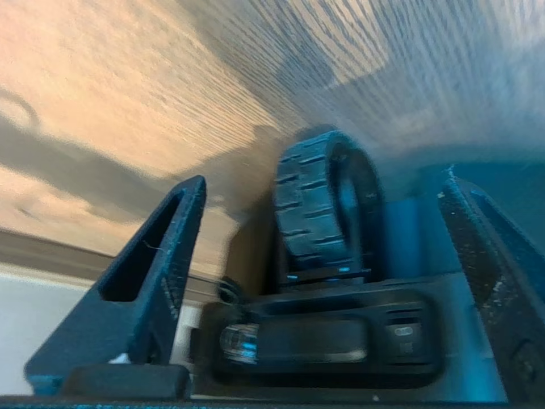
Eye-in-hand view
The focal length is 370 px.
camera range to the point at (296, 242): 32 cm
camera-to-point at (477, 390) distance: 20 cm
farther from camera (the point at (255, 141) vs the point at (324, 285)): the point at (255, 141)
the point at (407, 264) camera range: 32 cm
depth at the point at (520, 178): 34 cm
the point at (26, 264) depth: 67 cm
